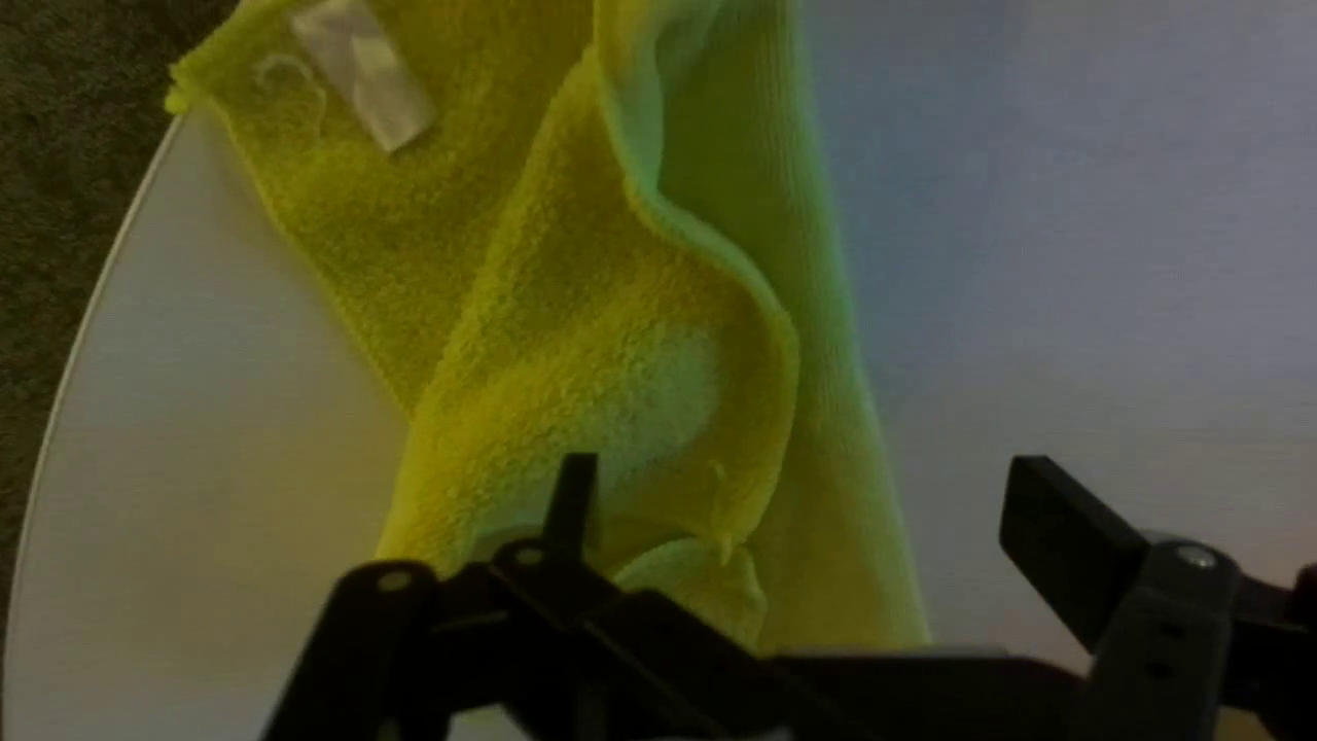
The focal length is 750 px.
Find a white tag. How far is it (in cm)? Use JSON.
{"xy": [366, 77], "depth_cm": 19.3}
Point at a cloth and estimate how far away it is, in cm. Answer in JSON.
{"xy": [617, 341], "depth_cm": 20.3}
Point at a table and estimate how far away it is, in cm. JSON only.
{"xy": [1029, 206], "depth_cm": 22.3}
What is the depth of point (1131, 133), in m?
0.216
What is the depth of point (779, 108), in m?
0.197
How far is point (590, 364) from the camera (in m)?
0.203
